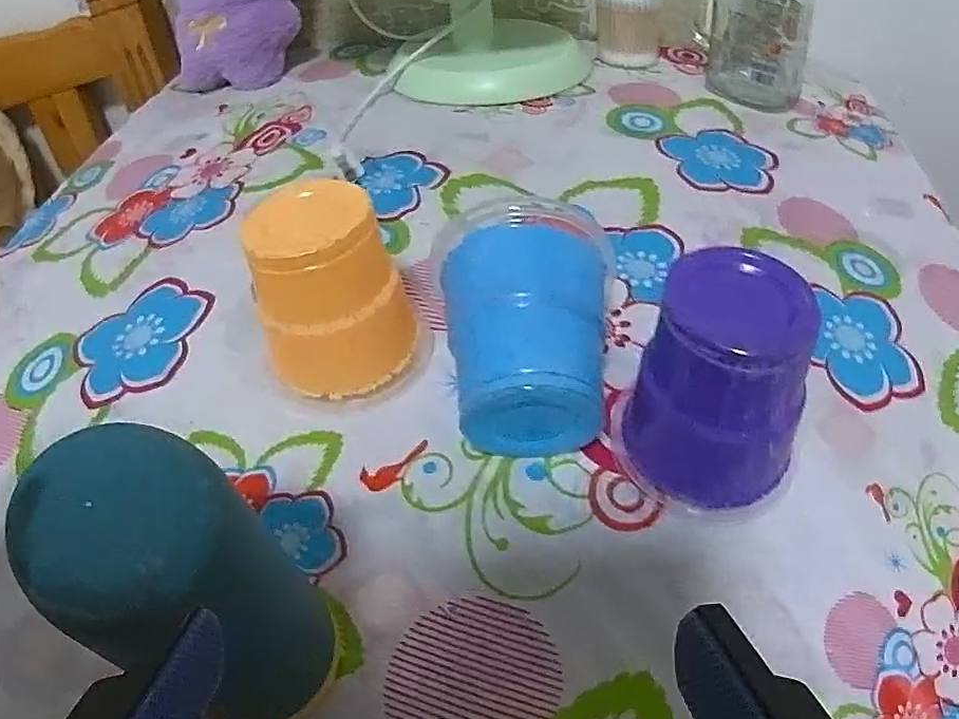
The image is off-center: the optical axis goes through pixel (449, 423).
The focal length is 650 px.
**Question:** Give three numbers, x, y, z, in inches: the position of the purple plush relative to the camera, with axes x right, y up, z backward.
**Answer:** -7.5, 14.9, -19.1

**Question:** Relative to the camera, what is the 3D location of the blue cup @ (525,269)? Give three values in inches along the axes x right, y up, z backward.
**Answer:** 1.1, 2.4, -9.1

